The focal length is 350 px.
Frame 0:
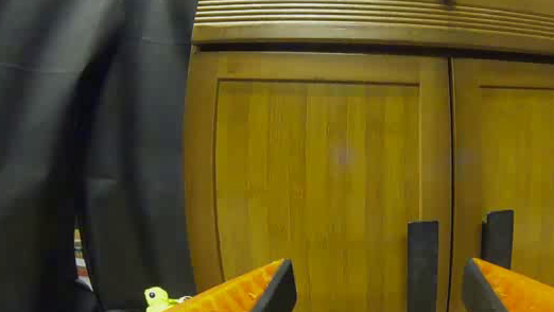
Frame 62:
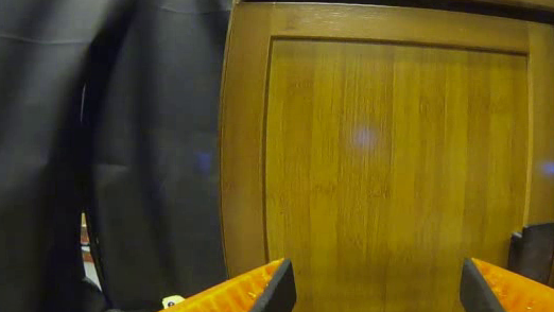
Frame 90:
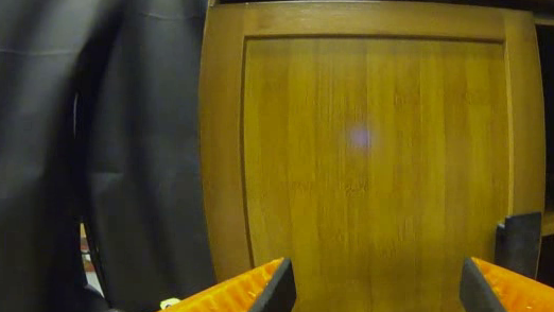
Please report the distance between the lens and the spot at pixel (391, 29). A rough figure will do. 21 centimetres
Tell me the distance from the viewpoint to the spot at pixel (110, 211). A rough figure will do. 60 centimetres
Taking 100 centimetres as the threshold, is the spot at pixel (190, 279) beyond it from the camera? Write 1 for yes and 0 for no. 0
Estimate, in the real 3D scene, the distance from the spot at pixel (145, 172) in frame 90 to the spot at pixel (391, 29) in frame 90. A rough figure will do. 58 centimetres
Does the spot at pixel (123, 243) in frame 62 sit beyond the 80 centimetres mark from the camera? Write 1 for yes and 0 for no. 0
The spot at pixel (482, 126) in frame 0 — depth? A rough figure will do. 28 centimetres
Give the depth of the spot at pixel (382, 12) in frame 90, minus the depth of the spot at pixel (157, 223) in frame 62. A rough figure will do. -46 centimetres
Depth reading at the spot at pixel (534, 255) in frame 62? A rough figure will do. 18 centimetres
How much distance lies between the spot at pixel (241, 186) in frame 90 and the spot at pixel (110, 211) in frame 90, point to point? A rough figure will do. 49 centimetres
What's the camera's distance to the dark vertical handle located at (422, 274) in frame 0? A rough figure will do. 27 centimetres
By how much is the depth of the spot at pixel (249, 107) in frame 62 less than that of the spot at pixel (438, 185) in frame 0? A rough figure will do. 6 centimetres
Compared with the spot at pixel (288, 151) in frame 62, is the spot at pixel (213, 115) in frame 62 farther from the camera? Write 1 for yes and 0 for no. 1
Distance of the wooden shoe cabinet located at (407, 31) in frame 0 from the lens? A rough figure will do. 29 centimetres
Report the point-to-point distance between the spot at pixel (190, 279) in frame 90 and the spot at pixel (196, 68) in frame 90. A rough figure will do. 50 centimetres
